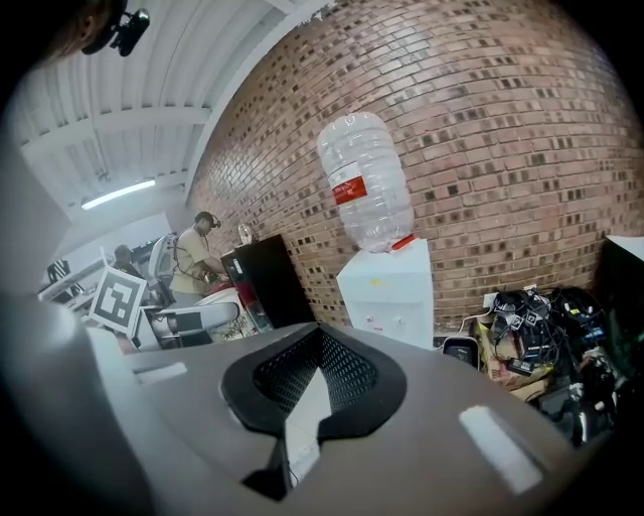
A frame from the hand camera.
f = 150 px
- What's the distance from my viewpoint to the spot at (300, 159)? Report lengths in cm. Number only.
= 86.3
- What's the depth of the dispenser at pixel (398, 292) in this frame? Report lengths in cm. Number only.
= 40.8
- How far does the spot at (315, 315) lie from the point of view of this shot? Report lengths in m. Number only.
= 1.409
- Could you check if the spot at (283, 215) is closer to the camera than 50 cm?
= no
